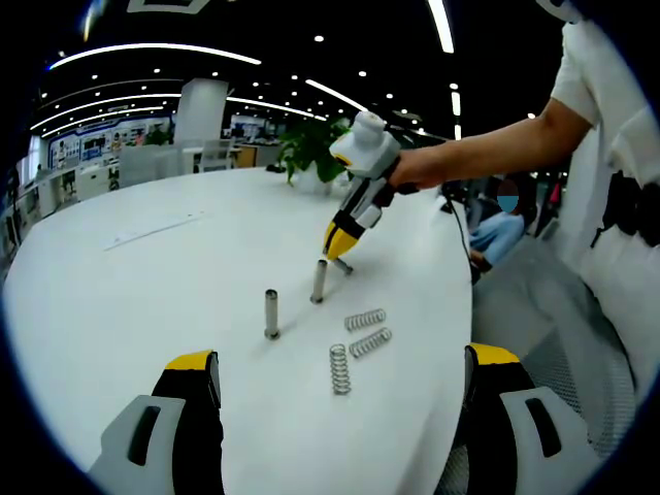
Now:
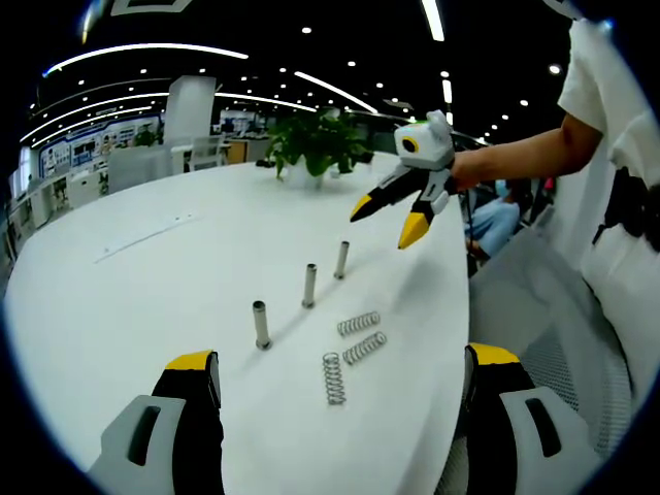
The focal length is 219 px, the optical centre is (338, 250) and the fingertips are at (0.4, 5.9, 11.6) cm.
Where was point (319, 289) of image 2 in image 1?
[327, 285]
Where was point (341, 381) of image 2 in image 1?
[347, 372]
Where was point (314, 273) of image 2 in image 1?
[324, 269]
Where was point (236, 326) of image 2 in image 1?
[245, 317]
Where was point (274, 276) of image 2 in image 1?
[284, 272]
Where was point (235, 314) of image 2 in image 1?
[244, 305]
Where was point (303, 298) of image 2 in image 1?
[312, 293]
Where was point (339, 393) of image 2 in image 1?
[345, 383]
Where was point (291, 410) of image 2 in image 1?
[297, 399]
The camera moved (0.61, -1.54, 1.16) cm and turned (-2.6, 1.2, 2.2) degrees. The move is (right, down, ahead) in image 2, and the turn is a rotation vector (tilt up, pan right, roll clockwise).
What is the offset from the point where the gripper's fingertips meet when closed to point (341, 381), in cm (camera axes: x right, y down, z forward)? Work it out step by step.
In image 1: (347, 372)
Lens distortion: too large to triangulate
Depth ≈ 18.5 cm
Right of the camera ≈ 0.3 cm
Down from the camera ≈ 12.6 cm
Offset = (right, down, depth) - fingertips = (0.3, 12.6, 18.5) - (0.4, 5.9, 11.6) = (-0.1, 6.7, 6.9) cm
Between the fingers? no
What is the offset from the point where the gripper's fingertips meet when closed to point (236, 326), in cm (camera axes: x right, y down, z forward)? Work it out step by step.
In image 1: (245, 317)
Lens distortion: too large to triangulate
Depth ≈ 21.8 cm
Right of the camera ≈ -11.5 cm
Down from the camera ≈ 8.5 cm
Offset = (right, down, depth) - fingertips = (-11.5, 8.5, 21.8) - (0.4, 5.9, 11.6) = (-11.9, 2.6, 10.2) cm
Between the fingers? no
